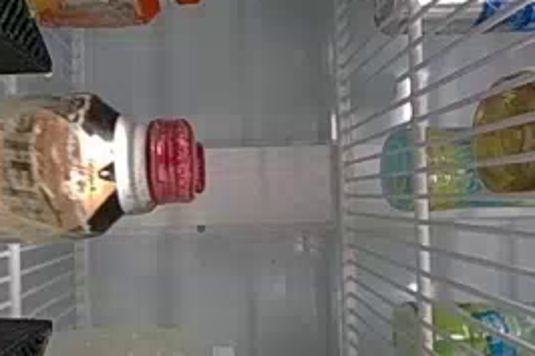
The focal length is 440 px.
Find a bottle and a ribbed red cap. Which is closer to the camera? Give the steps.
Bottle: at (29, 169), depth ≈ 17.1 cm
Ribbed red cap: at (173, 149), depth ≈ 19.1 cm
Depths: 17.1 < 19.1
Closer: bottle
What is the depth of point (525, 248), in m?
0.49
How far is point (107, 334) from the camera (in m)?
0.35
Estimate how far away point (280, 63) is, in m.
0.47
